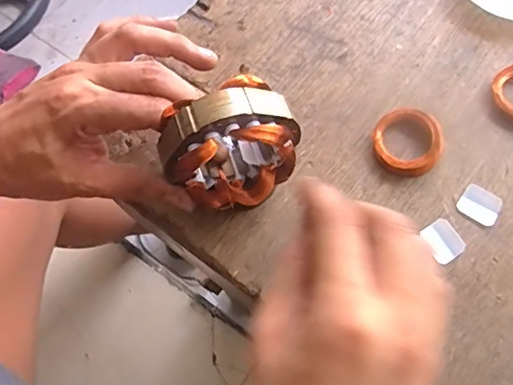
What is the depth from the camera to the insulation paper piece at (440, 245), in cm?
29.8
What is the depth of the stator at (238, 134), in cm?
26.4
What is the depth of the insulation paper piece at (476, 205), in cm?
30.7
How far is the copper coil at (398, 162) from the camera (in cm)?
31.9
